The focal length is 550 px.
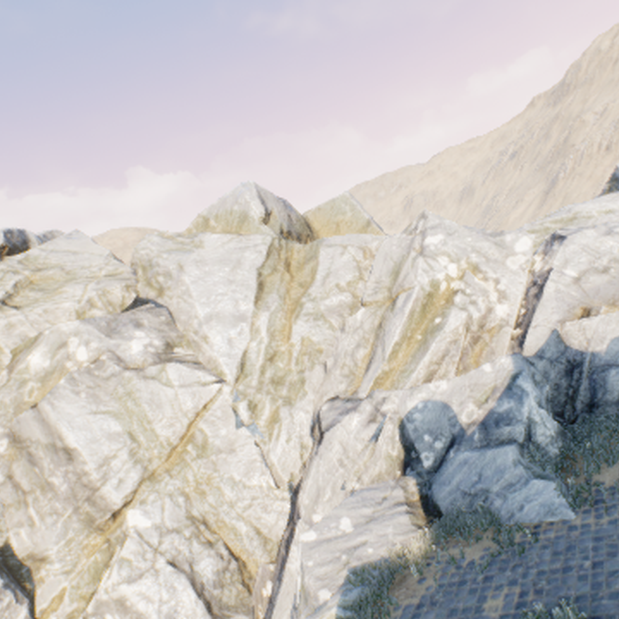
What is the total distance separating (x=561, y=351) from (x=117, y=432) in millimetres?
16163

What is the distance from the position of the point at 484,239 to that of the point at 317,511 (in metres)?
10.9

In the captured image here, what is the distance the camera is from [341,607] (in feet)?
36.3

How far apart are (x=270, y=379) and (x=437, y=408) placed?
8.05 metres

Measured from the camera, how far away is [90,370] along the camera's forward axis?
75.5ft

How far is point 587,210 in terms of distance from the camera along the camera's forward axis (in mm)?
25022

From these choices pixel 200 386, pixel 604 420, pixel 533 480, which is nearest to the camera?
pixel 533 480

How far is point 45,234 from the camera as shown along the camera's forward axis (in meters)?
38.2

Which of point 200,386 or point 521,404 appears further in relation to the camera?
point 200,386

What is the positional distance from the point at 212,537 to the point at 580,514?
1351 cm

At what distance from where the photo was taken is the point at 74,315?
26050mm

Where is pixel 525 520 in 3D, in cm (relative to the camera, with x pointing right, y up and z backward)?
(458, -439, -1138)

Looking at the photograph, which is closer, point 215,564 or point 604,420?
point 604,420

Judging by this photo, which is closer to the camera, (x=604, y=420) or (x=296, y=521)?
(x=604, y=420)

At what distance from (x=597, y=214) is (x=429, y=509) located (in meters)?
17.9

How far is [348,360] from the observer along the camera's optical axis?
21117 millimetres

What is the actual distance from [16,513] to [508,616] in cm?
1946

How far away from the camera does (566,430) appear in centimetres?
1380

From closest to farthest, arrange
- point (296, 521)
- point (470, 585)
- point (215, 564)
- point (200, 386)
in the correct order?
1. point (470, 585)
2. point (296, 521)
3. point (215, 564)
4. point (200, 386)

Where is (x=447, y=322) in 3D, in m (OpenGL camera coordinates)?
(4.66, -0.39, -17.83)

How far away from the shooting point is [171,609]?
19.4m

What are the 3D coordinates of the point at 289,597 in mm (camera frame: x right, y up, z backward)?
(-437, -8348, -16903)

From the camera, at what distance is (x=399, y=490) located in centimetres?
1460
